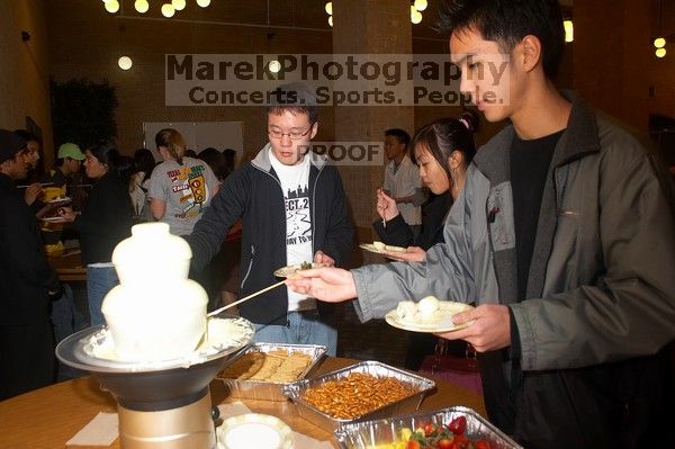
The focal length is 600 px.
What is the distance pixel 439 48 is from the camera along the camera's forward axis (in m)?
15.9

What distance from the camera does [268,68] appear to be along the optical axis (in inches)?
550

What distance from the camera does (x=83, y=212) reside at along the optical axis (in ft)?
14.9

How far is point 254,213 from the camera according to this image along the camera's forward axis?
2896 mm

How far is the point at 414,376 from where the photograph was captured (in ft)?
6.89

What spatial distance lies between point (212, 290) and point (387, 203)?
6.24ft

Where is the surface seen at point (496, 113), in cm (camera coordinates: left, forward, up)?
(-47, 180, 33)

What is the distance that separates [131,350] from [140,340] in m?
0.04

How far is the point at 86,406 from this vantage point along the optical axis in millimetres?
2025

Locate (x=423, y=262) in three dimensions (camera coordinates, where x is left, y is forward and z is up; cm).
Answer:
(-30, 214, -14)

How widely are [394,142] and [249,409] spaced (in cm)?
494

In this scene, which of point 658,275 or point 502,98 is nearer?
point 658,275

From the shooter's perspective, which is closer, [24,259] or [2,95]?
[24,259]

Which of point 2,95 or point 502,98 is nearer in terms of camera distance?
point 502,98

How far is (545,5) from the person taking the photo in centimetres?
171

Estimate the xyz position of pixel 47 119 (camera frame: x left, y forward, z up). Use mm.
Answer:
(5867, 12242, 2119)

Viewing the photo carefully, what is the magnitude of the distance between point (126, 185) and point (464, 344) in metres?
3.17

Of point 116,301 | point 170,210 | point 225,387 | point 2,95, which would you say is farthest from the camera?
point 2,95

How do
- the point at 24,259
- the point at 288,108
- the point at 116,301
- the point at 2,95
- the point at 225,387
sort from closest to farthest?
the point at 116,301
the point at 225,387
the point at 288,108
the point at 24,259
the point at 2,95

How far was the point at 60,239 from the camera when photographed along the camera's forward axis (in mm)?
5848

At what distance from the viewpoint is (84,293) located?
5234 mm

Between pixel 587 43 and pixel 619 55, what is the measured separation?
1.57ft

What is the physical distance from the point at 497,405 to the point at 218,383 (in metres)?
0.96
